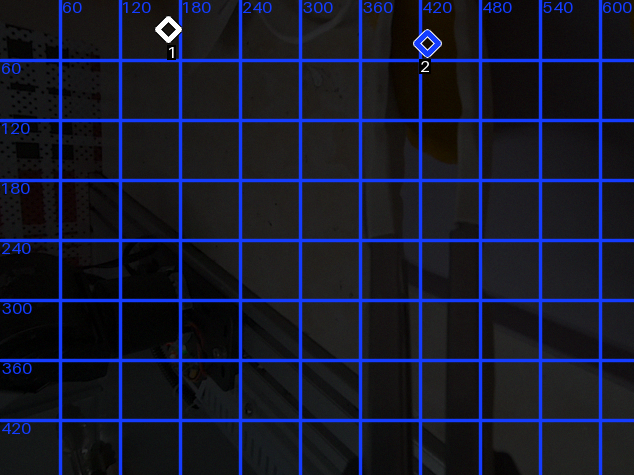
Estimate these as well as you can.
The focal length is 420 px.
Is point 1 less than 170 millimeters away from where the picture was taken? No.
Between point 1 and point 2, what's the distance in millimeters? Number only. 284
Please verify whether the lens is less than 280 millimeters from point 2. Yes.
